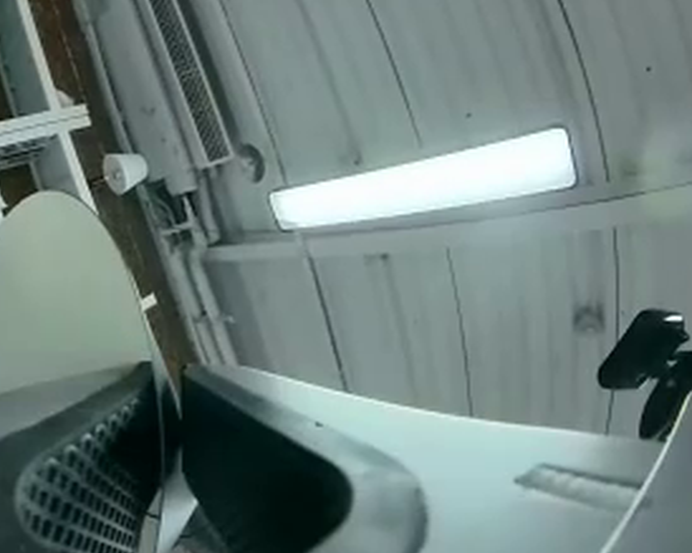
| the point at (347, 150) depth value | 183 cm. |
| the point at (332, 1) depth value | 150 cm. |
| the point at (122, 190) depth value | 153 cm. |
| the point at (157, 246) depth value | 226 cm. |
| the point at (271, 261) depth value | 234 cm. |
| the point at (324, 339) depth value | 242 cm. |
